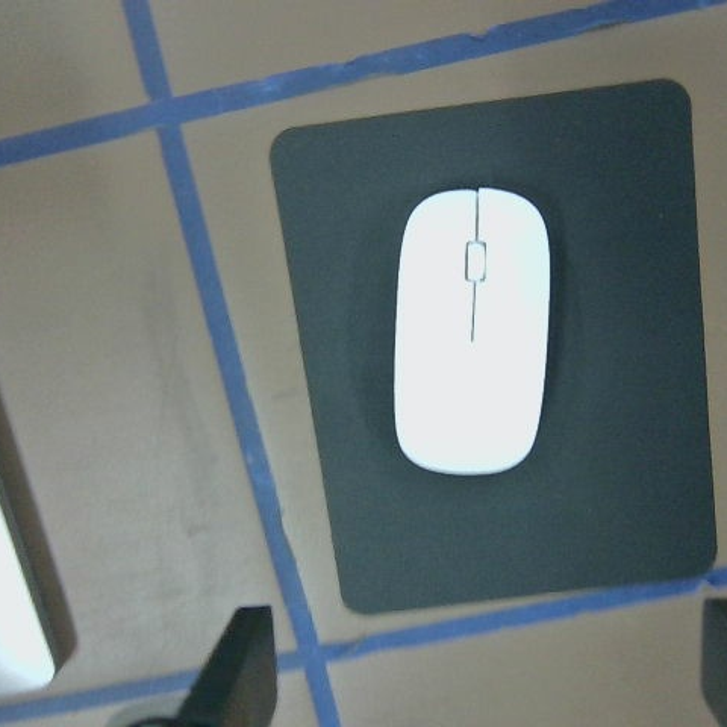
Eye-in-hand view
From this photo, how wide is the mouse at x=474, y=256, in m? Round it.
~0.06 metres

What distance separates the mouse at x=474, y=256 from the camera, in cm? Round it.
~27 centimetres

